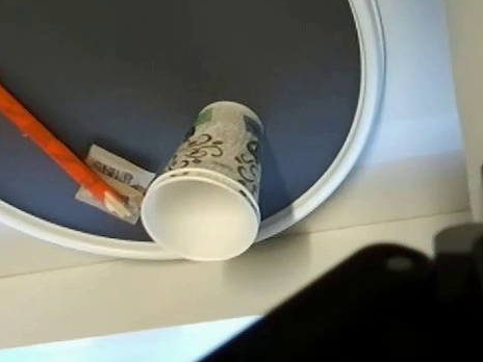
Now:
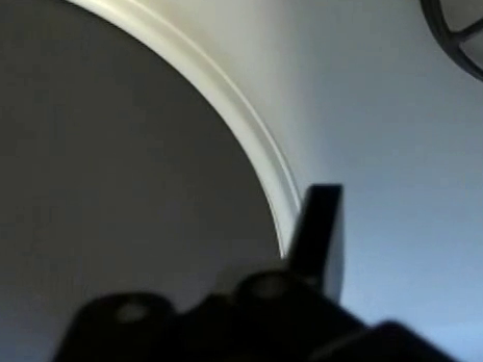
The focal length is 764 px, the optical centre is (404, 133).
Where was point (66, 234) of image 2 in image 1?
[180, 29]
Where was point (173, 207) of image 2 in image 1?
[267, 2]
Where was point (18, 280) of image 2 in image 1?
[145, 69]
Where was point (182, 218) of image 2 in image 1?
[276, 12]
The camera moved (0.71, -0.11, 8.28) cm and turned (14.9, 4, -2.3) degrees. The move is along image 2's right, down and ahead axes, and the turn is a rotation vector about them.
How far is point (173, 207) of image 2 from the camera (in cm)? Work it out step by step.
Same point in image 1: (267, 2)
Lens distortion: small
With the camera's turn undone = (267, 2) rotated by (-14.9, -4, 2.3) degrees = (214, 195)
Shift in x = 214 - 173 = 41 px
Pixels from centre = 214 - 404 = -190 px
Depth = (focal length * move right - pixels from centre * move ahead) / shift = (764 * 0.71 - (-190) * 8.28) / 41 = (542.44 - (-1573.2)) / 41 = 2115.64 / 41 = 51.6 cm
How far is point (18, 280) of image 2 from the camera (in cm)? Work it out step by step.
Same point in image 1: (145, 69)
Lens distortion: small
With the camera's turn undone = (145, 69) rotated by (-14.9, -4, 2.3) degrees = (79, 258)
Shift in x = 79 - 18 = 61 px
Pixels from centre = 79 - 404 = -325 px
Depth = (focal length * move right - pixels from centre * move ahead) / shift = (764 * 0.71 - (-325) * 8.28) / 61 = (542.44 - (-2691)) / 61 = 3233.44 / 61 = 53.0 cm
